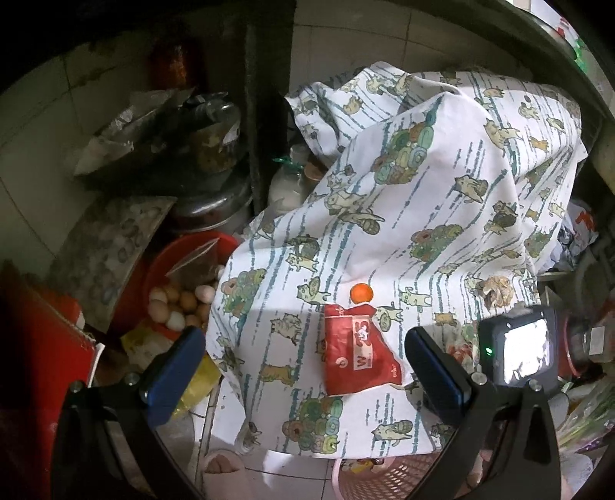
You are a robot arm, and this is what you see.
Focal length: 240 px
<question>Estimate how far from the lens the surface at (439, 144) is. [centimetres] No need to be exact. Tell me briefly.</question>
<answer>From the viewpoint of this photo, the surface at (439, 144) is 17 cm away.</answer>
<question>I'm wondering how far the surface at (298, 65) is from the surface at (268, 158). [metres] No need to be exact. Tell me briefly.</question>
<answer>The surface at (268, 158) and the surface at (298, 65) are 0.32 m apart.</answer>
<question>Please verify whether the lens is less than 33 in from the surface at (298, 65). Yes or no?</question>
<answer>yes</answer>
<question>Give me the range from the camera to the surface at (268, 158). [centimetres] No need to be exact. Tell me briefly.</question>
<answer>In this image, the depth of the surface at (268, 158) is roughly 48 cm.</answer>
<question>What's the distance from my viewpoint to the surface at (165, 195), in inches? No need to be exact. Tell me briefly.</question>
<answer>The depth of the surface at (165, 195) is 16 in.</answer>
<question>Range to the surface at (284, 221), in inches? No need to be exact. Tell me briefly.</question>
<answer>The camera is separated from the surface at (284, 221) by 11 in.</answer>
